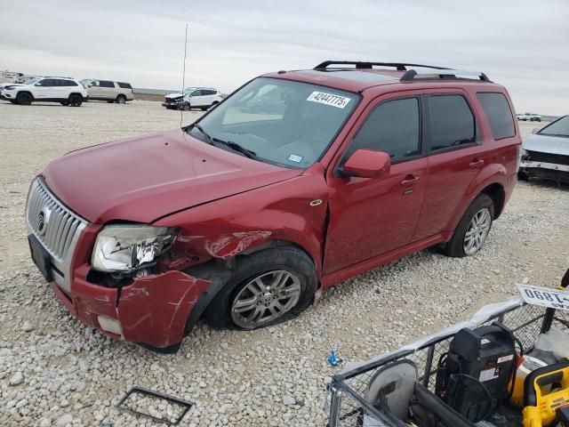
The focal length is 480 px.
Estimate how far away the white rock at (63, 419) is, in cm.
261.7
